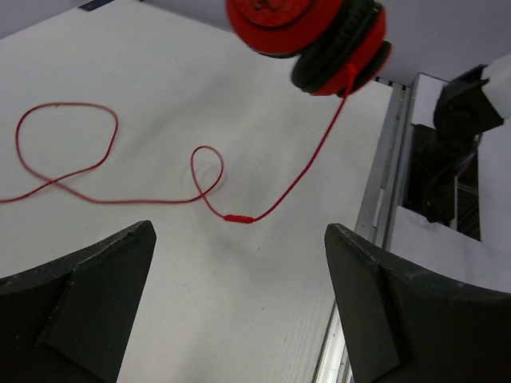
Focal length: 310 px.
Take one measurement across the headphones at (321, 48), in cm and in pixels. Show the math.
Real span ≈ 11.2 cm
Opposite edges: (251, 48), (391, 48)
Span in pixels = 391 - 251 = 140 px
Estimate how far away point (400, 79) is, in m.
0.691
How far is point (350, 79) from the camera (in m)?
0.243
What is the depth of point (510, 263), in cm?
40.7
